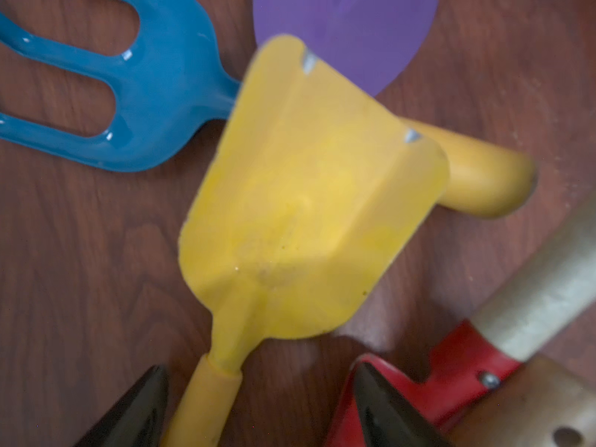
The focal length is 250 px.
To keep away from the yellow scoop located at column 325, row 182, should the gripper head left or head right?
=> Left
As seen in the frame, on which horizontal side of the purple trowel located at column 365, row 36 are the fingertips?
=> Left
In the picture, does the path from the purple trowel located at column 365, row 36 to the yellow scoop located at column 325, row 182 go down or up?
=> Down
